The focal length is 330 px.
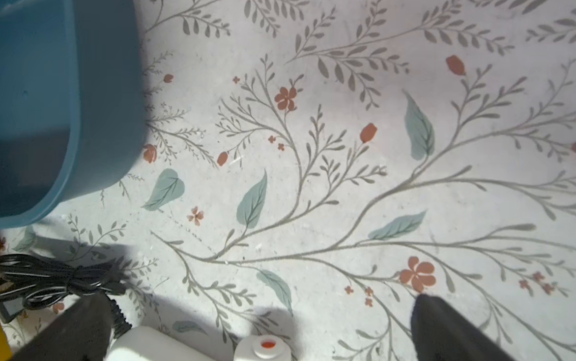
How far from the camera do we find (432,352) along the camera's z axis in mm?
103

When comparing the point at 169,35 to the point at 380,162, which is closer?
the point at 380,162

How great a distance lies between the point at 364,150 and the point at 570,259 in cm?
9.7

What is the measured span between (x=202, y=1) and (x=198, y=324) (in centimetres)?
18.8

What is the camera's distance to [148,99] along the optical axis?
0.682ft

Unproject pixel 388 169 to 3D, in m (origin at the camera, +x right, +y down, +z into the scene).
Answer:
(0.051, -0.007, 0.177)

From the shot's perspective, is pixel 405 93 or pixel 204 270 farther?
pixel 204 270

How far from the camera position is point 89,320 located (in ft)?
0.297

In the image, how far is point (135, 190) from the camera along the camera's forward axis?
0.217m

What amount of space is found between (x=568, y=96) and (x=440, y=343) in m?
0.127

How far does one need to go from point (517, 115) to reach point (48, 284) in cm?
29.0

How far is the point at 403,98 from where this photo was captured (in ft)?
0.560

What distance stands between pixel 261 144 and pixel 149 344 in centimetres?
12.7

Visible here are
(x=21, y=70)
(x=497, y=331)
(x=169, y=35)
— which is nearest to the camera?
(x=497, y=331)

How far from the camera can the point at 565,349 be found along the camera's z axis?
0.168m

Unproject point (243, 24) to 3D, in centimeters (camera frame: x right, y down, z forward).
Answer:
(-2.7, -8.8, 18.7)

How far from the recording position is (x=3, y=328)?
0.867 feet

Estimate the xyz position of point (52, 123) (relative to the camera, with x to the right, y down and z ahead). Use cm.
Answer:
(-17.8, -4.0, 23.1)

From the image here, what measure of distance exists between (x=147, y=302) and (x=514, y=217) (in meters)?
0.214

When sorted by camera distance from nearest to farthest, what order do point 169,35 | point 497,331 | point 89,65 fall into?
point 89,65
point 497,331
point 169,35

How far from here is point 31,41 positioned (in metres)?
0.228

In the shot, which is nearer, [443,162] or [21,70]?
[443,162]

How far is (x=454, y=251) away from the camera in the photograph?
0.570 ft
